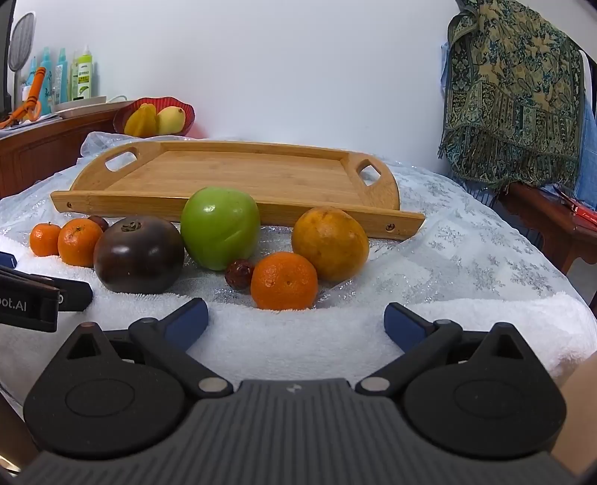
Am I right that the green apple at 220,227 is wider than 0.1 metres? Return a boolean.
False

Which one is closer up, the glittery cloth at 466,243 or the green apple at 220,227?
The green apple.

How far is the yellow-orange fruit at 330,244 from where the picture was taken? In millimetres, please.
Approximately 165 millimetres.

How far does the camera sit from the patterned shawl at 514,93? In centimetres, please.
About 52.9 centimetres from the camera.

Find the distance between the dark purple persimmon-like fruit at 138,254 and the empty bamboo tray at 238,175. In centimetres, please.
That's roughly 21.0 centimetres.

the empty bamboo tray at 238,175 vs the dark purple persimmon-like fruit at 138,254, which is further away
The empty bamboo tray.

